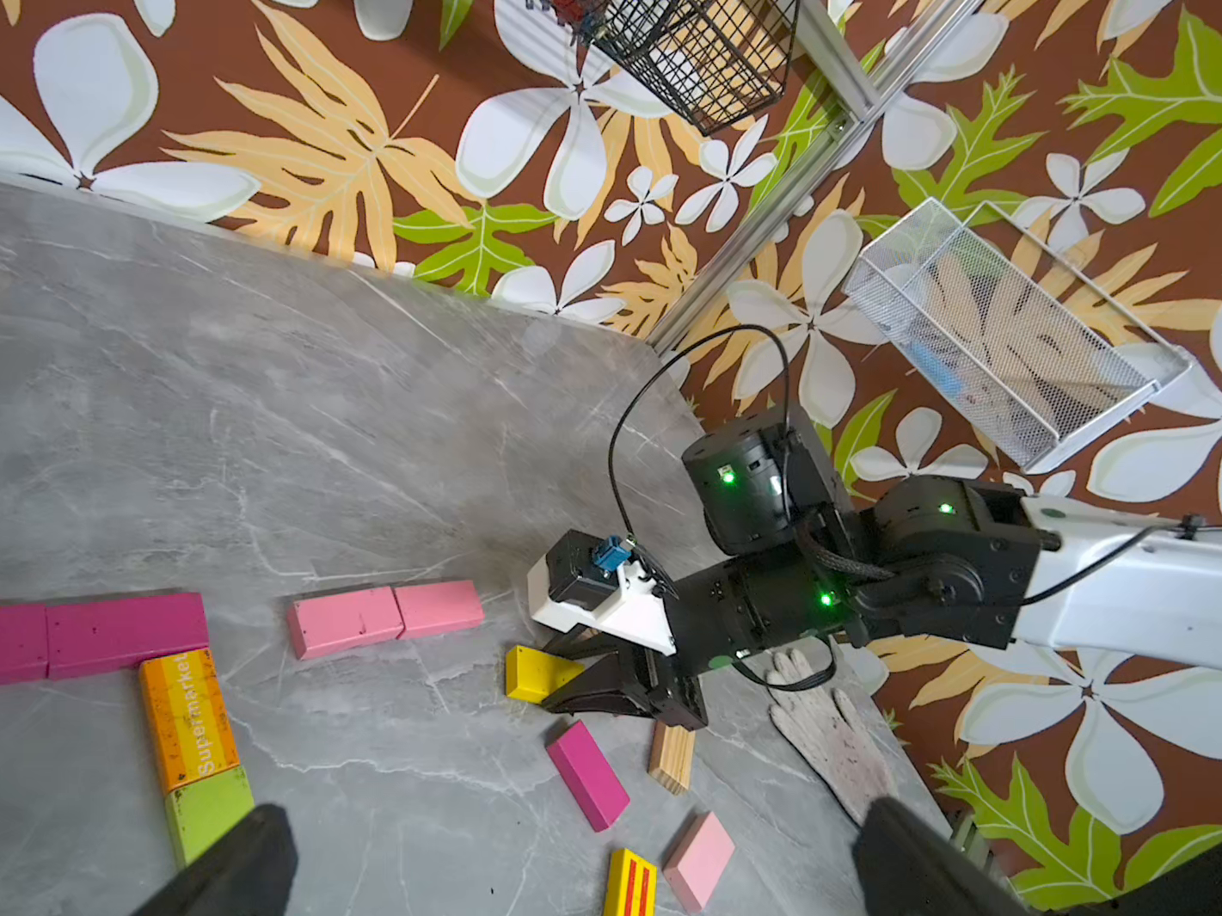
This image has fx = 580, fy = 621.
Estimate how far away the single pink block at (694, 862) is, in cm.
40.2
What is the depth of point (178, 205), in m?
0.474
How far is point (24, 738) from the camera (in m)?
0.240
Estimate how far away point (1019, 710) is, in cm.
65.7
